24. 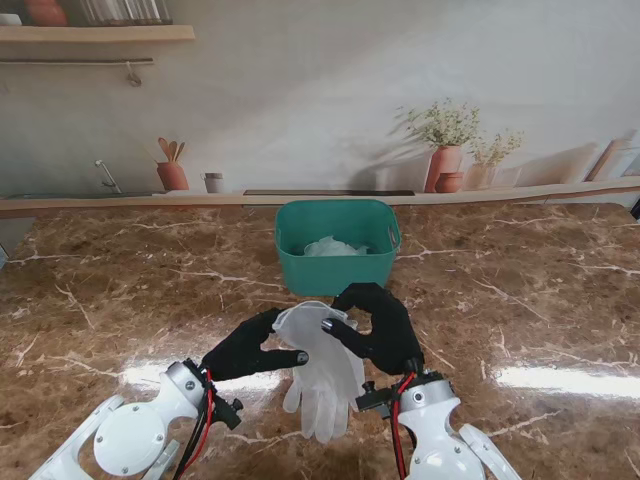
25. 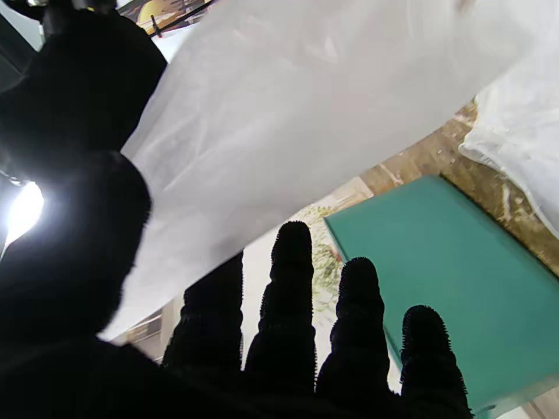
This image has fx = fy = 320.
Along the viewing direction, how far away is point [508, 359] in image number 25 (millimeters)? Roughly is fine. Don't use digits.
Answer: Two hundred forty-seven millimetres
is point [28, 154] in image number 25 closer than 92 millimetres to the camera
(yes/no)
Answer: No
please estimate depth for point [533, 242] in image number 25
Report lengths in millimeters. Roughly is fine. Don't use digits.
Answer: Two hundred seventy-eight millimetres
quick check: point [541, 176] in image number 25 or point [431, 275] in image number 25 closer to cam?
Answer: Point [541, 176] in image number 25
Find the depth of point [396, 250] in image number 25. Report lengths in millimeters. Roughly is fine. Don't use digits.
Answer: Three hundred twenty-six millimetres
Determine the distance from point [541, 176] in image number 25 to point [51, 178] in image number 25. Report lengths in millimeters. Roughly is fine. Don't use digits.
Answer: Three hundred six millimetres
